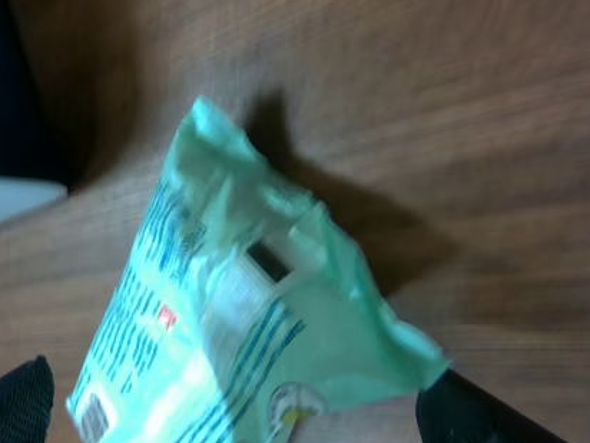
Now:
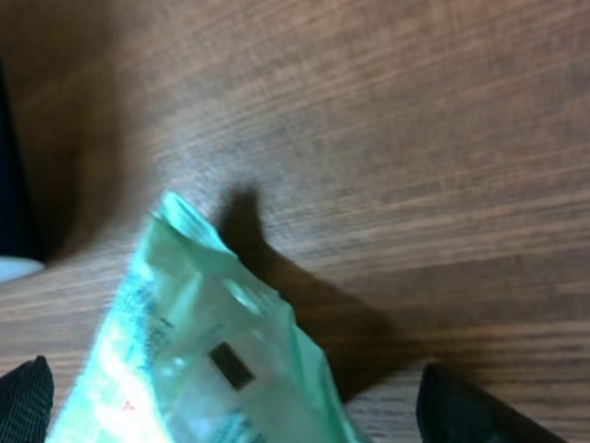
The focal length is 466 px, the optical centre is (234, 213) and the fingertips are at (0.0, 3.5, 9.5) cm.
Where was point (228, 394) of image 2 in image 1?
[266, 287]
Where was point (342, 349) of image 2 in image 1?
[376, 246]
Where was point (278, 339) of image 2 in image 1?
[313, 236]
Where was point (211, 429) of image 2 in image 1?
[250, 321]
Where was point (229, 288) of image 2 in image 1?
[262, 192]
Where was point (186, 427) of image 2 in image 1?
[225, 323]
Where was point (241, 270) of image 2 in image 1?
[272, 173]
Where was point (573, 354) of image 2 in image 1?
out of view
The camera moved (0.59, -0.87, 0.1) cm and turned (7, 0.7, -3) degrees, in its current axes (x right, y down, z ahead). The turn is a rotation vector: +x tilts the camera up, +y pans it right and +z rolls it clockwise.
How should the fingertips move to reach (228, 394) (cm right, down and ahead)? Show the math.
Match in image 1: (266, 287)
Lens distortion: small
Without the rotation = (266, 287) rotated by (-7, -0.7, 3) degrees = (256, 348)
Disparity in y = 348 − 394 = -46 px
Pixels from centre = 348 − 213 = 135 px
Depth = (focal length × move down − pixels from centre × move ahead) / disparity = (466 × (-0.87) − 135 × 0.1) / (-46) = (-405.42 − 13.5) / (-46) = -418.92 / (-46) = 9.1 cm
Right of the camera = (x − centre x) × depth / focal length = (228 − 234) × 9.1 / 466 = -0.1 cm
Down from the camera = (y − centre y) × depth / focal length = (394 − 213) × 9.1 / 466 = 3.5 cm
From the fingertips = (right, down, depth) − fingertips = (-0.1, 3.5, 9.1) − (0.0, 3.5, 9.5) = (-0.1, 0.0, -0.4) cm
Between the fingers? yes
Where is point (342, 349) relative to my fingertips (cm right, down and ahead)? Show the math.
Match in image 1: (376, 246)
Lens distortion: small
Without the rotation = (376, 246) rotated by (-7, -0.7, 3) degrees = (369, 311)
Disparity in y = 311 − 349 = -38 px
Pixels from centre = 311 − 213 = 98 px
Depth = (focal length × move down − pixels from centre × move ahead) / disparity = (466 × (-0.87) − 98 × 0.1) / (-38) = (-405.42 − 9.8) / (-38) = -415.22 / (-38) = 10.9 cm
Right of the camera = (x − centre x) × depth / focal length = (342 − 234) × 10.9 / 466 = 2.5 cm
Down from the camera = (y − centre y) × depth / focal length = (349 − 213) × 10.9 / 466 = 3.2 cm
From the fingertips = (right, down, depth) − fingertips = (2.5, 3.2, 10.9) − (0.0, 3.5, 9.5) = (2.5, -0.3, 1.4) cm
Between the fingers? maybe
